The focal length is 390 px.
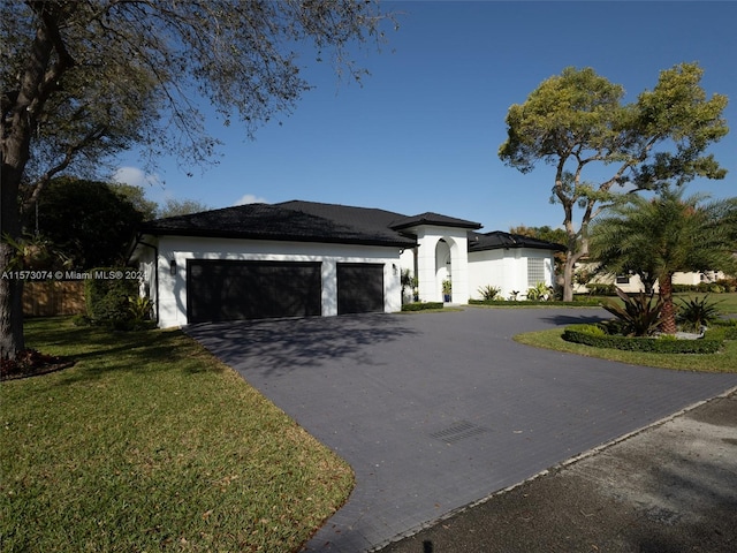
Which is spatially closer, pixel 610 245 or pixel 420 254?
pixel 610 245

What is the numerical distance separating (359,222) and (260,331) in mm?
10523

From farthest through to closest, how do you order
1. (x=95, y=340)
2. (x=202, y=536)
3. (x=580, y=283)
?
(x=580, y=283) → (x=95, y=340) → (x=202, y=536)

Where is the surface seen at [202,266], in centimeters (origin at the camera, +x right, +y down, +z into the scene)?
(-623, -37, 1474)

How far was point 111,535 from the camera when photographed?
8.86 feet

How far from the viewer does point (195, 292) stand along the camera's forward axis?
1454cm

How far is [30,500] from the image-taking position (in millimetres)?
3111

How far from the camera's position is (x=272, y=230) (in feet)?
52.6

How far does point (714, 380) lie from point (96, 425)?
9396 millimetres

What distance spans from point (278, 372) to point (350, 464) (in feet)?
12.9

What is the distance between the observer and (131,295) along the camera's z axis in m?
14.5

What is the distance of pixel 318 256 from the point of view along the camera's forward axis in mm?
17188

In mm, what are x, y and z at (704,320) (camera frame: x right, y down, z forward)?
(10065, 1329, 11805)

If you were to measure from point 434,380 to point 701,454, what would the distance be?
3.69 metres

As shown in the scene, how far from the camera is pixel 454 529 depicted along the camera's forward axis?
283 centimetres

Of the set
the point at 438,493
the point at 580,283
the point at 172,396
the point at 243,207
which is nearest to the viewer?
the point at 438,493

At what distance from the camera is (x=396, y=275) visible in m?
19.5

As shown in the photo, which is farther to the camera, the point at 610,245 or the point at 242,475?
the point at 610,245

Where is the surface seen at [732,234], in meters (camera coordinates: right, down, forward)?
(9.40, -1.08, 10.15)

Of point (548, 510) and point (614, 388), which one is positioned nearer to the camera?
point (548, 510)

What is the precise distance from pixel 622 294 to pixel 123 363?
12.4 meters

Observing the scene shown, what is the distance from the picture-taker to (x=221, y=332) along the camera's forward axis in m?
12.6

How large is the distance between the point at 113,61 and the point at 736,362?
47.9 ft
